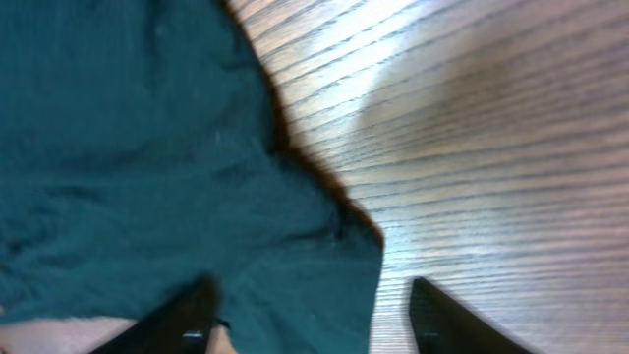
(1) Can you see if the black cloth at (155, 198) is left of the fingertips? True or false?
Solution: True
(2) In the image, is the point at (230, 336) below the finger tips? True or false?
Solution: True
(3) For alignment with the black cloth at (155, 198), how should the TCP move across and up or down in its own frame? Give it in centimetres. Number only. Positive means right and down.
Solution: [-12.6, 5.1]
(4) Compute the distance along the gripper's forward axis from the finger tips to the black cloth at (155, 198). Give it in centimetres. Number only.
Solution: 15.1
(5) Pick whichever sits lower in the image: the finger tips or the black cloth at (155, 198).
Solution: The finger tips
